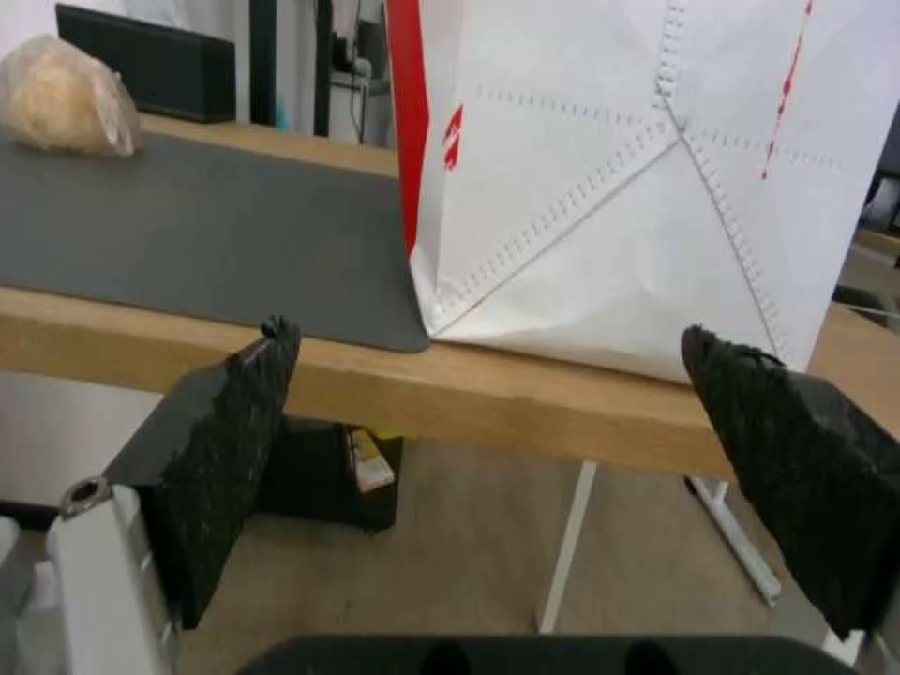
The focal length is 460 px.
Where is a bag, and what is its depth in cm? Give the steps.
Position in the image: (629, 172)
Edge pixels: (402, 190), (865, 190)
Size in pixels = 865 - 402 = 463 px
Physical size ≈ 22.2 cm
Distance = focal length · physical size / size in pixels = 460 · 22.2 / 463 = 22.1 cm
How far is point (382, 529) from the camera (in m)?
1.25
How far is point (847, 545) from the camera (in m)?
0.08
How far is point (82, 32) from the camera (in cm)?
66.4
